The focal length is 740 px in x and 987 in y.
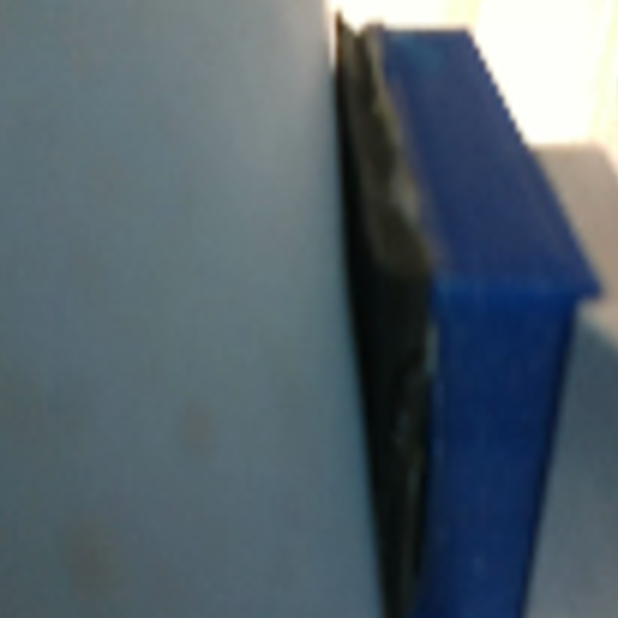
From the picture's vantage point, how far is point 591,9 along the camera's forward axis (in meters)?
0.527

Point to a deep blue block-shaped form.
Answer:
(489,315)

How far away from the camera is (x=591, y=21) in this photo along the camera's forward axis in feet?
1.735

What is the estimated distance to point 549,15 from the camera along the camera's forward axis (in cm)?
52.7

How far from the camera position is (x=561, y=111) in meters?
0.544
